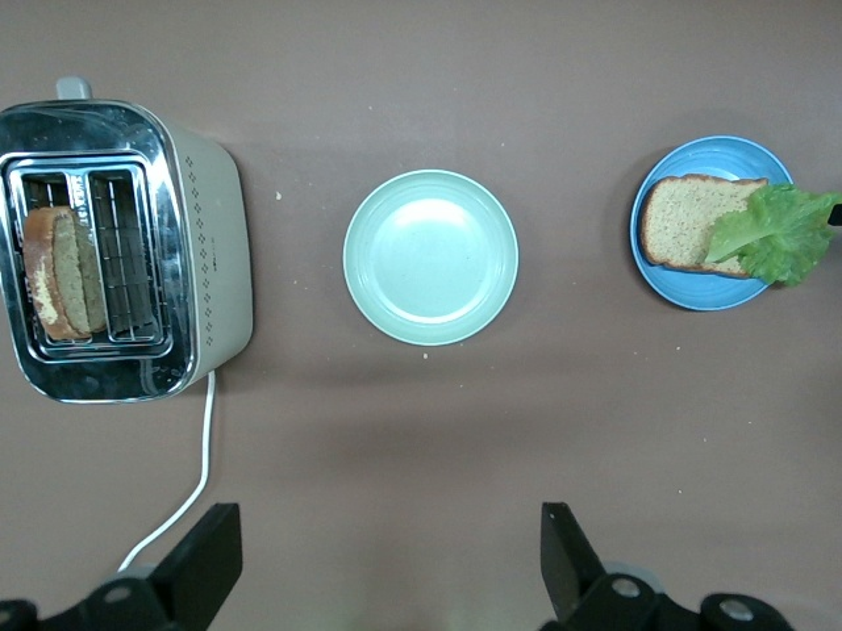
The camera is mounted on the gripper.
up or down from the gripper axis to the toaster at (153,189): up
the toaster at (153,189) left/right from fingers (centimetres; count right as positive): -20.8
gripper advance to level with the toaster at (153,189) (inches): 10.0
